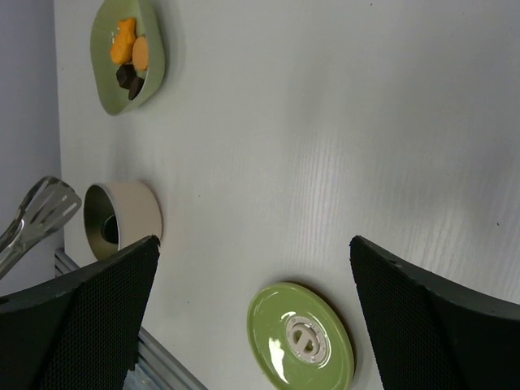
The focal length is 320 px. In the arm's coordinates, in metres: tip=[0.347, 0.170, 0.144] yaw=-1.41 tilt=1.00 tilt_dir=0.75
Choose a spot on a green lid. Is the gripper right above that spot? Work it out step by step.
Green lid: pixel (276, 325)
Where the gripper would land: (362, 212)
Gap right in the picture ≈ -0.080 m
Gap up in the picture ≈ -0.118 m
Picture right, in the arm's axes = (cos(yaw), sin(yaw)) = (cos(-1.41), sin(-1.41)) = (0.160, -0.987)
Picture up, in the arm's axes = (-sin(yaw), cos(yaw)) = (0.987, 0.160)
Move = gap right × picture right + gap up × picture up = -0.080 × (0.160, -0.987) + (-0.118) × (0.987, 0.160) = (-0.129, 0.060) m
New position = tip + move = (0.347, 0.170) + (-0.129, 0.060) = (0.218, 0.230) m
Distance to move = √((-0.129)² + 0.060²) = 0.142 m
Lined up (within 0.02 m)? 0.142 ≥ 0.02, so no
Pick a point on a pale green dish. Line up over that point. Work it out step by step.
Pale green dish: pixel (101, 32)
Where the gripper would land: (362, 212)
Gap right in the picture ≈ -0.372 m
Gap up in the picture ≈ 0.220 m
Picture right, in the arm's axes = (cos(yaw), sin(yaw)) = (cos(-1.41), sin(-1.41)) = (0.160, -0.987)
Picture up, in the arm's axes = (-sin(yaw), cos(yaw)) = (0.987, 0.160)
Move = gap right × picture right + gap up × picture up = -0.372 × (0.160, -0.987) + 0.220 × (0.987, 0.160) = (0.158, 0.402) m
New position = tip + move = (0.347, 0.170) + (0.158, 0.402) = (0.505, 0.572) m
Distance to move = √(0.158² + 0.402²) = 0.432 m
Lined up already (within 0.02 m)? 0.432 ≥ 0.02, so no
